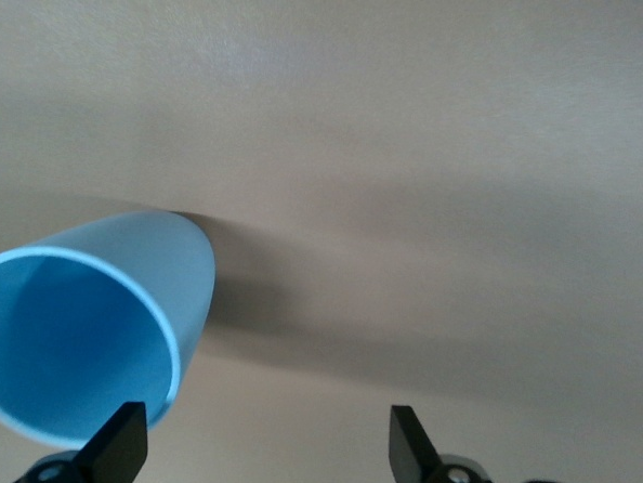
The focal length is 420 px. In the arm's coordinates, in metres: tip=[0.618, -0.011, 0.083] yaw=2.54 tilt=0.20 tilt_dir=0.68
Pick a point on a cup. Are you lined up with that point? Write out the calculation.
Cup: pixel (81, 337)
Going straight down, the gripper lands at: (288, 317)
Gap right in the image ≈ -0.093 m
Gap up in the image ≈ 0.014 m, after correcting for the viewing angle (in raw pixels, the point is below the landing spot)
Image right, in the arm's axes = (cos(yaw), sin(yaw)) = (cos(2.54), sin(2.54)) = (-0.824, 0.566)
Image up, in the arm's axes = (-sin(yaw), cos(yaw)) = (-0.566, -0.824)
Move = gap right · image right + gap up · image up = -0.093 · (-0.824, 0.566) + 0.014 · (-0.566, -0.824) = (0.069, -0.064) m
Target = tip + move = (0.618, -0.011) + (0.069, -0.064) = (0.687, -0.075) m
Length of the move = √(0.069² + (-0.064)²) = 0.094 m
Lined up (within 0.02 m)? 0.094 ≥ 0.02, so no
